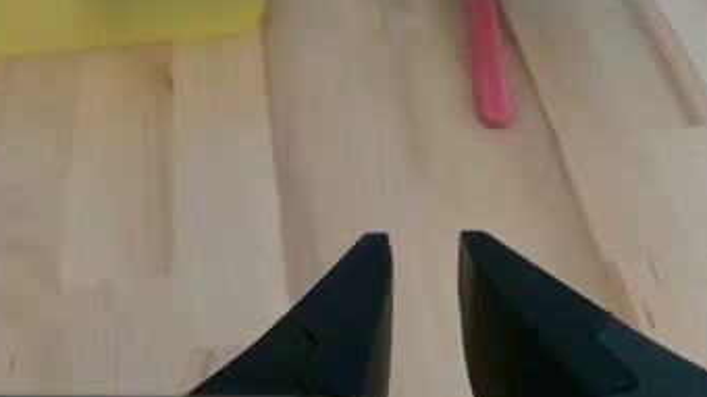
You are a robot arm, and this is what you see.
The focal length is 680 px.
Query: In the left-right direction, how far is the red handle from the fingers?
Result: 5cm right
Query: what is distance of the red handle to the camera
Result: 34cm
